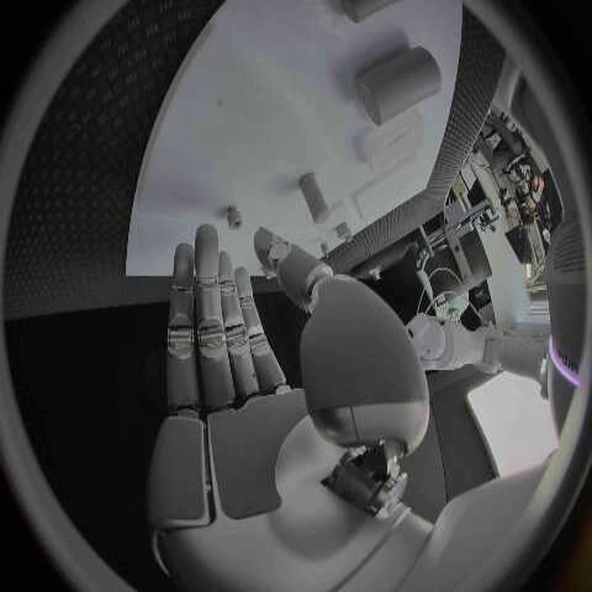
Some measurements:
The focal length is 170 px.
deeper object, point (294, 207) vs point (427, 211): point (427, 211)
front-most of point (168, 176), point (310, 246): point (168, 176)
measured depth of point (147, 237): 12 centimeters
more remote of point (327, 116) and point (394, 184): point (394, 184)
spatial distance point (327, 116) to point (147, 237): 18 centimeters
dist point (294, 207) to point (427, 211): 53 centimeters
est. distance point (394, 184) to point (168, 176): 29 centimeters
